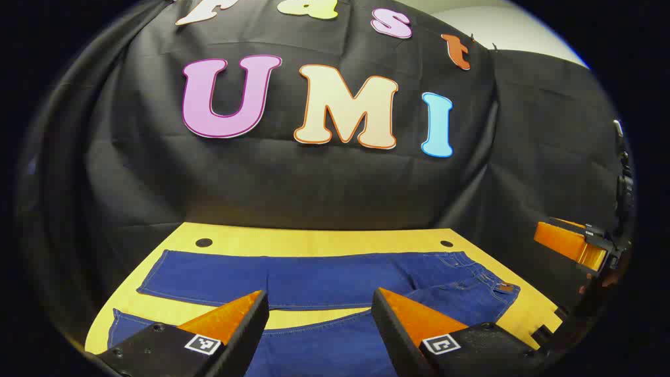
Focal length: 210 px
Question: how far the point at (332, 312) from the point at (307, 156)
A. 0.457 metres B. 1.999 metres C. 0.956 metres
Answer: A. 0.457 metres

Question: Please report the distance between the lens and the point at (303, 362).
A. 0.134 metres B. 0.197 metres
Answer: B. 0.197 metres

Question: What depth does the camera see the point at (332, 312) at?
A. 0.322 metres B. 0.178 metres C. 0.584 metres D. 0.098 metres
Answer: A. 0.322 metres

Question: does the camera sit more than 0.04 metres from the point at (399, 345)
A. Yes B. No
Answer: A. Yes

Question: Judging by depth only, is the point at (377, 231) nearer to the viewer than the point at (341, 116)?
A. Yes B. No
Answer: B. No

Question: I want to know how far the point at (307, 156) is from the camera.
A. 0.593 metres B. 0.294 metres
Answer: A. 0.593 metres

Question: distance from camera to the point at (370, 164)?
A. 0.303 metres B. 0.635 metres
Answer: B. 0.635 metres

